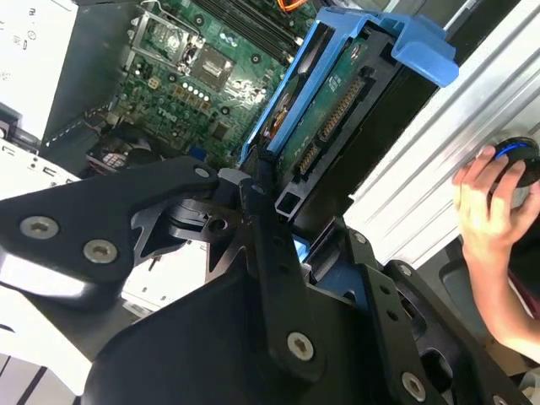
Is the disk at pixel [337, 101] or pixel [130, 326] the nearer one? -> pixel [130, 326]
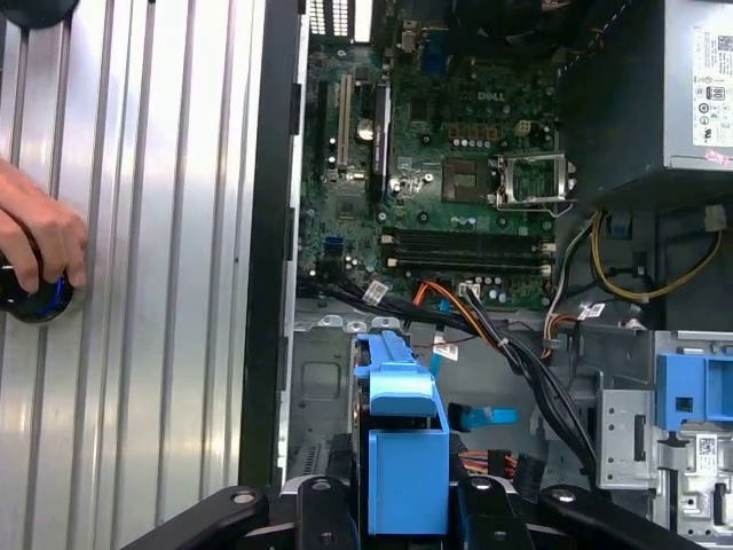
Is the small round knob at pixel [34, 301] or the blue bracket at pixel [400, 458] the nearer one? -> the blue bracket
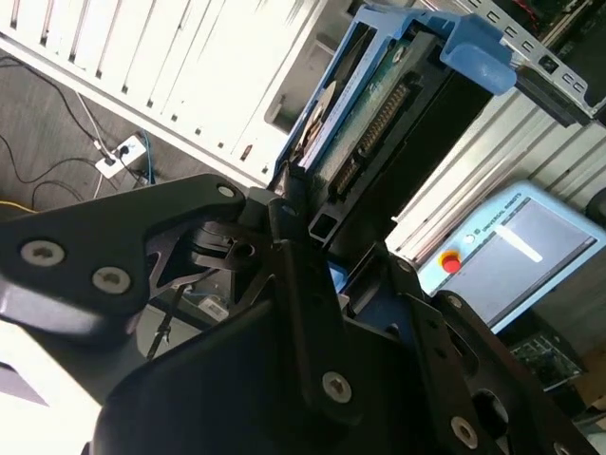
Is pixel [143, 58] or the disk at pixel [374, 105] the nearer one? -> the disk at pixel [374, 105]
